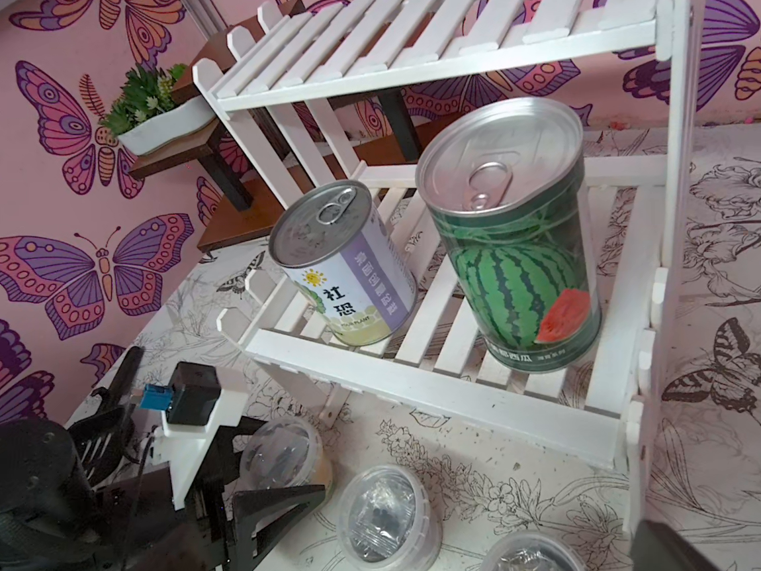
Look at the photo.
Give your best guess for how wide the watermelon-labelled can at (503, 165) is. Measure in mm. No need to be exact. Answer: 64
